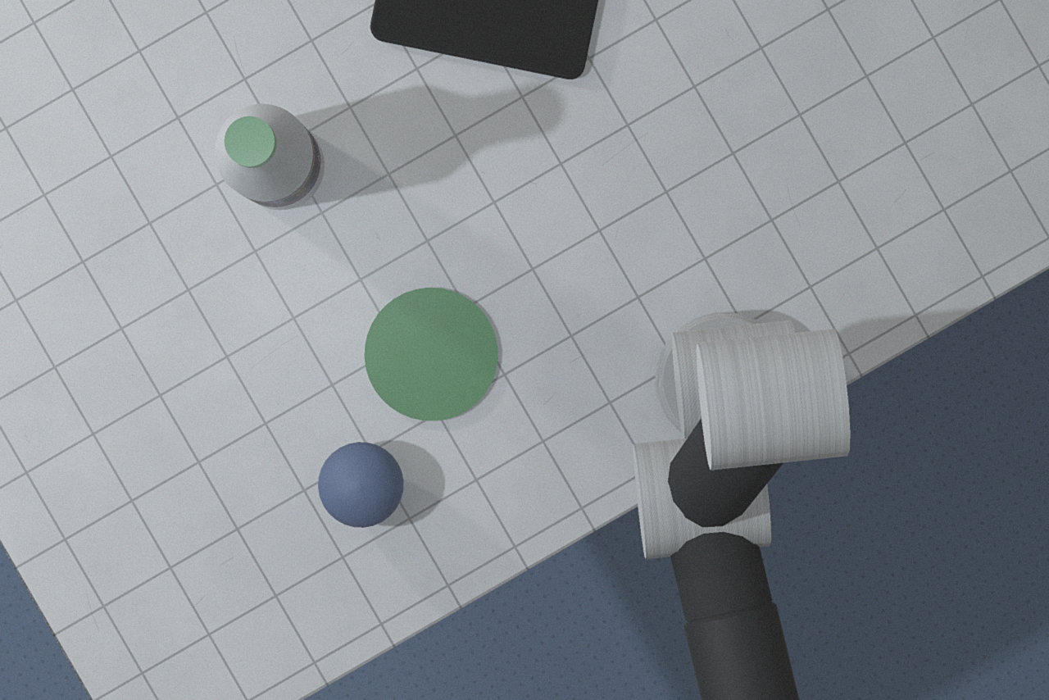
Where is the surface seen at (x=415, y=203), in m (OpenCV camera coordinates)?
(-0.073, -0.098, 2.076)

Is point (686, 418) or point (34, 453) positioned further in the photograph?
point (34, 453)

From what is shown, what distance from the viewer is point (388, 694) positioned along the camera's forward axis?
2908 millimetres

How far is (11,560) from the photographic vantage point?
207.6 cm

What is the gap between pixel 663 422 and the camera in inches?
81.71

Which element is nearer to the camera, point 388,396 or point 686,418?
point 686,418

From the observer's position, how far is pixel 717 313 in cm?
204.4

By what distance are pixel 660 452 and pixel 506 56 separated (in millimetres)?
372

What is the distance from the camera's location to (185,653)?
2.075 metres

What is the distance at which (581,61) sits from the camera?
206.8 centimetres

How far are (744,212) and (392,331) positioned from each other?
0.816ft

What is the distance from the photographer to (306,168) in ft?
6.356

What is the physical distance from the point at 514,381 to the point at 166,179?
0.270 m

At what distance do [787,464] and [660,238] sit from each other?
0.866m

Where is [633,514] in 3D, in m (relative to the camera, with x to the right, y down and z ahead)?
(0.103, 0.154, 2.908)

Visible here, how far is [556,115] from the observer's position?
2.076 metres

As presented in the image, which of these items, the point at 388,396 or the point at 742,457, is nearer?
the point at 742,457
